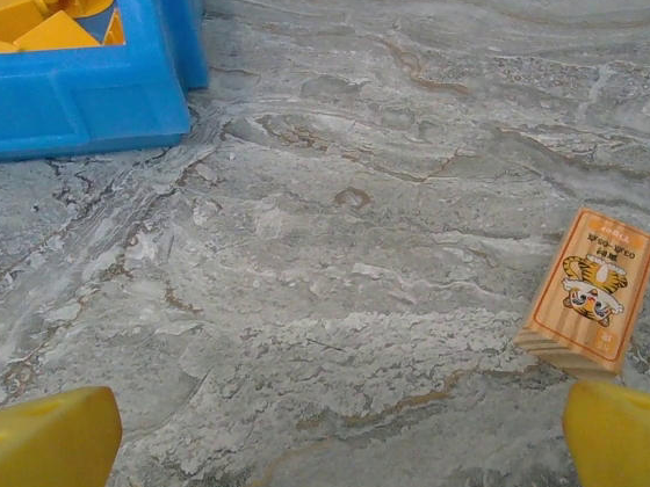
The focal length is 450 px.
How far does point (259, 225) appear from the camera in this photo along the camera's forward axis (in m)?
0.19

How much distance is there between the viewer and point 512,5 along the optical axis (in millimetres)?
283

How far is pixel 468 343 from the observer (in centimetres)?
15.3

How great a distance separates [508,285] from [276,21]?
0.703 ft

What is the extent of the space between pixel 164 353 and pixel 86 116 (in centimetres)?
9.6

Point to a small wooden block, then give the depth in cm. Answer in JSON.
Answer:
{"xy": [592, 293], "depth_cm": 14.6}

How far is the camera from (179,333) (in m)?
0.16

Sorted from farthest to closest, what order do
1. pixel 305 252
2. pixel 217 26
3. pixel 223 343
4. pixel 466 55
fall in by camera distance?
pixel 217 26, pixel 466 55, pixel 305 252, pixel 223 343

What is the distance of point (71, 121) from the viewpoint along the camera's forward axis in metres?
0.18

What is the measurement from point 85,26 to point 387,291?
251 mm

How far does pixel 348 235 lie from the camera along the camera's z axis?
7.16 inches

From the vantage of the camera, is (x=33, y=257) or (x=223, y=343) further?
(x=33, y=257)

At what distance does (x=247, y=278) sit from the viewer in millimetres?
172

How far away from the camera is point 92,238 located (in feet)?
0.61

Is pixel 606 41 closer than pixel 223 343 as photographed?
No

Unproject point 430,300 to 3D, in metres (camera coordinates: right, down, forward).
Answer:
(0.038, 0.021, 0.163)

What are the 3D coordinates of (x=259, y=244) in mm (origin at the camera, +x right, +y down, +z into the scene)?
(-26, 0, 181)

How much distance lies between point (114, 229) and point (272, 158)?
0.07 metres
